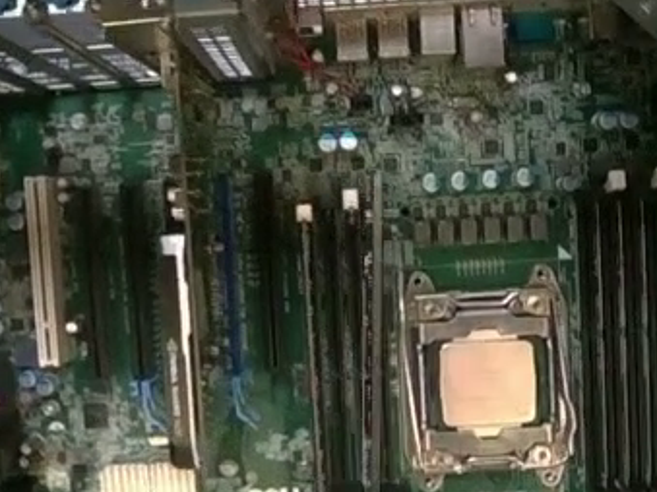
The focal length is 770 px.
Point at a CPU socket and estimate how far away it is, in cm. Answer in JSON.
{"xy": [489, 398], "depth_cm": 34.4}
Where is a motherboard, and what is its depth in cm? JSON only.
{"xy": [444, 310], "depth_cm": 34.5}
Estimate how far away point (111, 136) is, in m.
0.351
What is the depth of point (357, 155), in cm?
34.6
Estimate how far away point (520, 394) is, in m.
0.344
